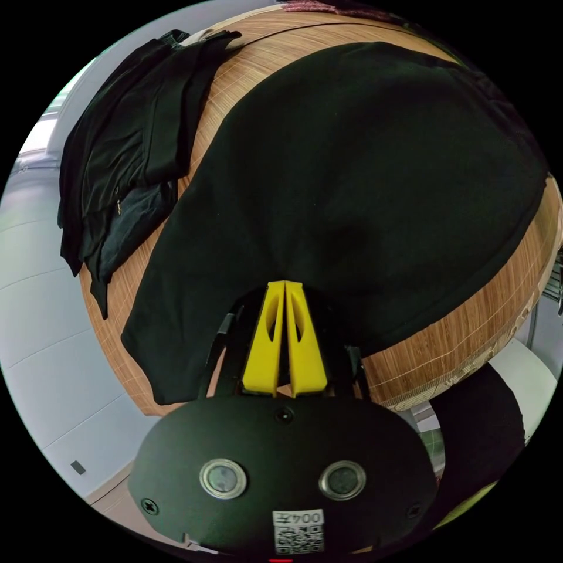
Q1. Please tell me the depth of the surface at <146, 207> as seen from the camera.
A1. around 21.4 cm

Q2. Please tell me the depth of the surface at <187, 164> as seen from the camera.
A2. around 20.5 cm

Q3. Please tell me the depth of the surface at <166, 192> as seen from the camera.
A3. around 20.9 cm

Q4. Please tell me the depth of the surface at <150, 221> as seen from the camera.
A4. around 22.8 cm

Q5. Please tell me the depth of the surface at <178, 187> as seen from the camera.
A5. around 22.3 cm

Q6. Please tell me the depth of the surface at <167, 182> as seen from the camera.
A6. around 20.8 cm

Q7. How much distance separates the camera from the surface at <174, 175>?
A7. around 20.3 cm

